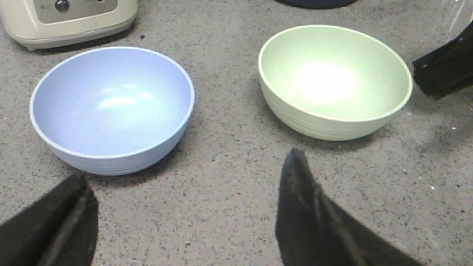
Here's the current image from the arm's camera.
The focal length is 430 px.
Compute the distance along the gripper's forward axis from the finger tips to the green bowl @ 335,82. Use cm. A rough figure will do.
Ignoring sideways offset, the green bowl @ 335,82 is ahead of the fingertips along the gripper's pointing direction by 32 centimetres.
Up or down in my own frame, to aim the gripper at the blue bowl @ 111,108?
For pointing at the blue bowl @ 111,108, the required vertical shift in the end effector's frame is down.
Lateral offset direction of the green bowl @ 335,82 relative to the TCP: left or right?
The side of the gripper that the green bowl @ 335,82 is on is the right.
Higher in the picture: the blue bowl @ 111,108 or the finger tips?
The blue bowl @ 111,108 is higher in the picture.
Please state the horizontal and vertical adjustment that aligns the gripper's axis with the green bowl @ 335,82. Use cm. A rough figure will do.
The sideways and vertical offset from the gripper's axis to the green bowl @ 335,82 is 15 centimetres to the right and 6 centimetres down.
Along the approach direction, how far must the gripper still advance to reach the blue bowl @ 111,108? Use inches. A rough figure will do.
The along-axis distance from the fingertips to the blue bowl @ 111,108 works out to 11 inches.
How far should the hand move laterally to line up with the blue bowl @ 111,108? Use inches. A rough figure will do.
The side offset from the fingertips to the blue bowl @ 111,108 works out to 3 inches to the left.
